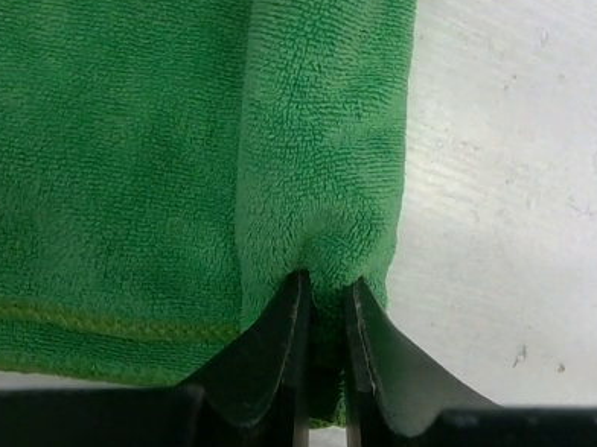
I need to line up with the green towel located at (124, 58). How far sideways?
5.2 cm left.
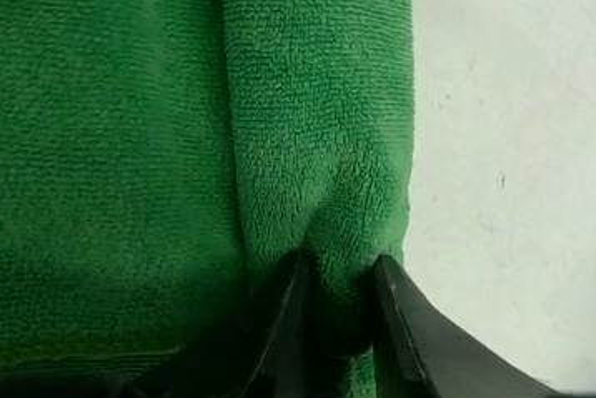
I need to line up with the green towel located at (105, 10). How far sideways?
4.1 cm left.
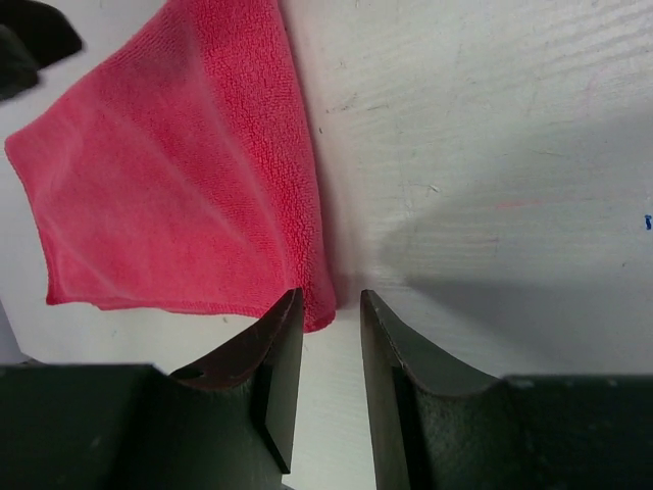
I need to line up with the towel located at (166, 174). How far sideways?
8.7 cm left.
